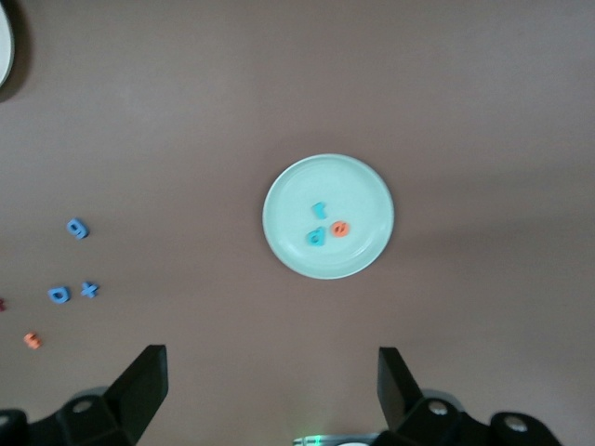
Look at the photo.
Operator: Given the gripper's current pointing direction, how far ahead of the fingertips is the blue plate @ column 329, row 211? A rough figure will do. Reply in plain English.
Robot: The approach depth from the fingertips to the blue plate @ column 329, row 211 is about 413 millimeters.
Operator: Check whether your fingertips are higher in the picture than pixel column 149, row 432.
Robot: Yes.
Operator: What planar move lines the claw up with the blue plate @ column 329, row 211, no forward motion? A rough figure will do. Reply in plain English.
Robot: The gripper is lined up with the blue plate @ column 329, row 211 once it moves 62 millimeters right and 33 millimeters up.
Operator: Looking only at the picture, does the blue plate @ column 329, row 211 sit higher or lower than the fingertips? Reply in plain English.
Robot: The blue plate @ column 329, row 211 is higher in the picture.
